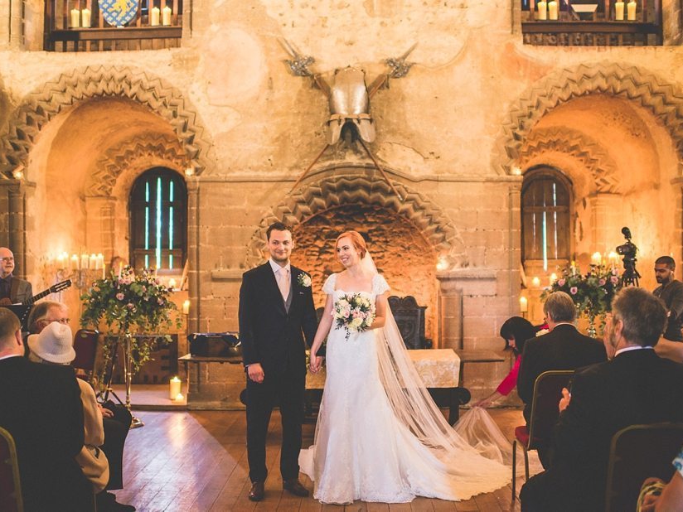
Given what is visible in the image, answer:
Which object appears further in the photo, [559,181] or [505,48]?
[559,181]

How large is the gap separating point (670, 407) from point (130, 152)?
9.66 meters

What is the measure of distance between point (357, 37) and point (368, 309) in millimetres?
5029

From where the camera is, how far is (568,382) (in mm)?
4224

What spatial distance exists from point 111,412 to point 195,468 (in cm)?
151

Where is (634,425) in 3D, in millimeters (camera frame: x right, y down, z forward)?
(1111, 643, 2854)

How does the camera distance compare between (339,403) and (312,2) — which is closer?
(339,403)

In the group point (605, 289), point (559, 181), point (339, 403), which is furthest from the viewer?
point (559, 181)

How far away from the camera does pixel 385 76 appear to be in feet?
29.5

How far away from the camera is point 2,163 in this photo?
911cm

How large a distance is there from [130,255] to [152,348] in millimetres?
1787

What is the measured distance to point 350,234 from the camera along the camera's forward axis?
200 inches

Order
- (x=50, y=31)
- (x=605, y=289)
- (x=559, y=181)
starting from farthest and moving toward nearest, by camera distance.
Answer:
(x=559, y=181), (x=50, y=31), (x=605, y=289)

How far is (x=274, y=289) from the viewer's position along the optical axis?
16.8ft

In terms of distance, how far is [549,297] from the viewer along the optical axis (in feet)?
15.1

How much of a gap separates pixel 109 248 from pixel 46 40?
3.20 metres

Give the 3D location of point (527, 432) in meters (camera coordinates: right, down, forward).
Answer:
(1.18, 1.12, 4.77)

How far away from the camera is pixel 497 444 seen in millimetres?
6335

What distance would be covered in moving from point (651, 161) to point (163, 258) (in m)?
7.26

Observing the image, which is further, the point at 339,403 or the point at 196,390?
the point at 196,390

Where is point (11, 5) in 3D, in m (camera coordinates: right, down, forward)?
(-4.10, -3.11, 9.22)

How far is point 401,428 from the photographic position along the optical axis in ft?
17.1

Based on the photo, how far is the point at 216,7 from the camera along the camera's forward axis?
9125mm
